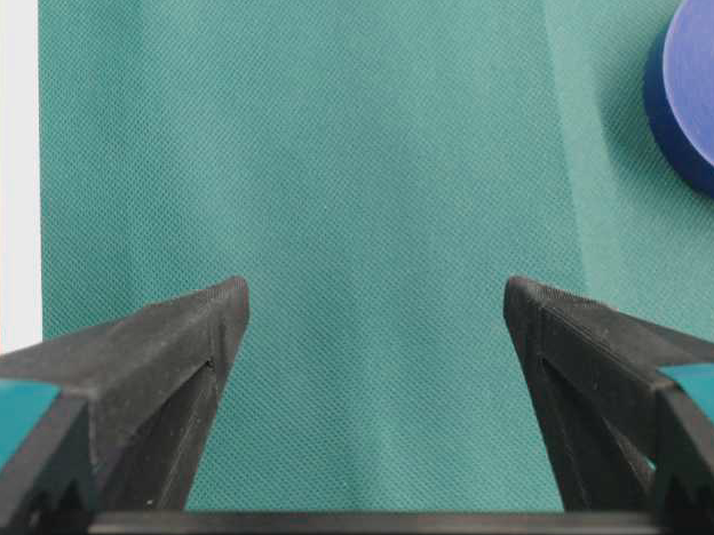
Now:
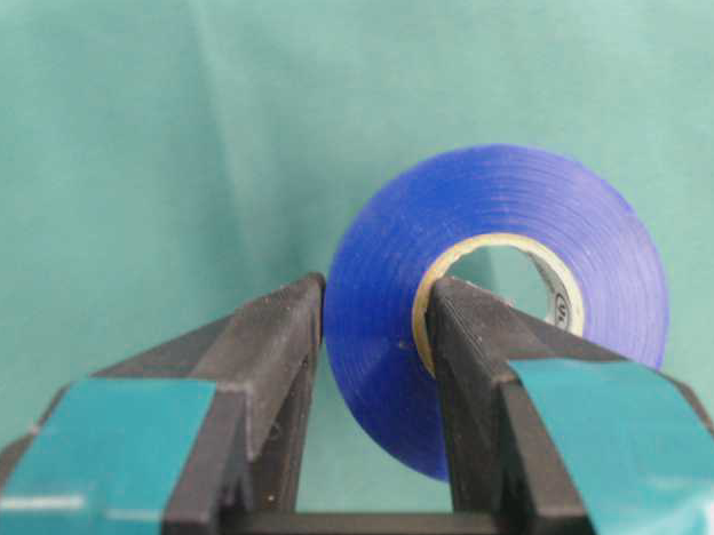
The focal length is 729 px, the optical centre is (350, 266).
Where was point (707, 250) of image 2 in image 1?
out of view
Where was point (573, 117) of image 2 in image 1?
out of view
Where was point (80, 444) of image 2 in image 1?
on the gripper
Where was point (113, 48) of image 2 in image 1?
out of view
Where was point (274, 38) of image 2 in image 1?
out of view
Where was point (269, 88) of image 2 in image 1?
out of view
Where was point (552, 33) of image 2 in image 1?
out of view
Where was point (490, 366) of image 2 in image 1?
on the gripper
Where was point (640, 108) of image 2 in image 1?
out of view
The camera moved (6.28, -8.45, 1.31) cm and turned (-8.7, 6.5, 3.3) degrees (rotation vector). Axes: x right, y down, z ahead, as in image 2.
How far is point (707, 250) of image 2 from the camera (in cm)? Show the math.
Match in image 1: out of view, so can't triangulate
Depth by eye ≈ 20.7 cm
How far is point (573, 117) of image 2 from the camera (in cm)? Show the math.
Match in image 1: out of view, so can't triangulate
Depth by eye ≈ 20.5 cm
